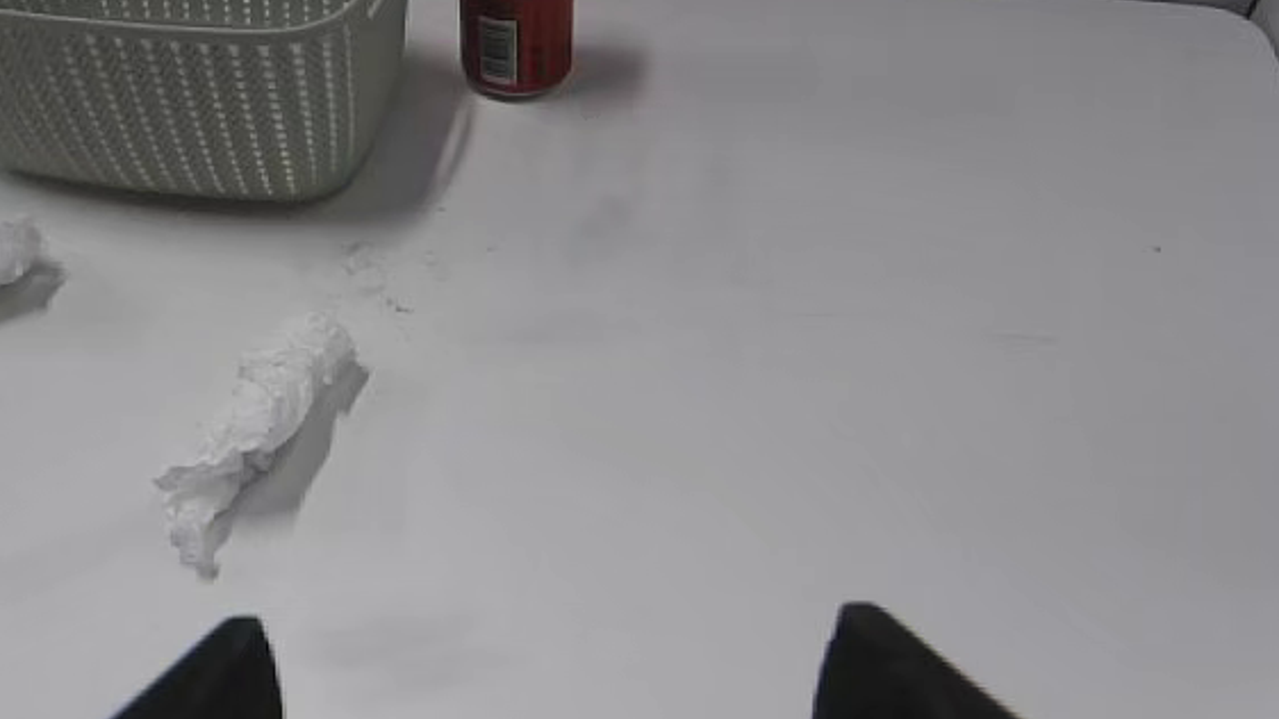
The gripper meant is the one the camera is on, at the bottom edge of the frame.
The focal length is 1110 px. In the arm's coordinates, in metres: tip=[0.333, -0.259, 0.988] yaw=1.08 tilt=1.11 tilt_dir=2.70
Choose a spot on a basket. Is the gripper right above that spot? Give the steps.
Basket: at (199, 80)
Where the gripper would land: below the picture
Error right in the picture ≈ -0.142 m
Error up in the picture ≈ 0.333 m
Picture right, in the arm's axes = (cos(yaw), sin(yaw)) = (cos(1.08), sin(1.08)) = (0.471, 0.882)
Picture up, in the arm's axes = (-sin(yaw), cos(yaw)) = (-0.882, 0.471)
Move = error right × picture right + error up × picture up = -0.142 × (0.471, 0.882) + 0.333 × (-0.882, 0.471) = (-0.361, 0.032) m
New position = tip + move = (0.333, -0.259) + (-0.361, 0.032) = (-0.028, -0.227) m
Distance to move = √((-0.361)² + 0.032²) = 0.362 m
Lined up (within 0.02 m)? 0.362 ≥ 0.02, so no
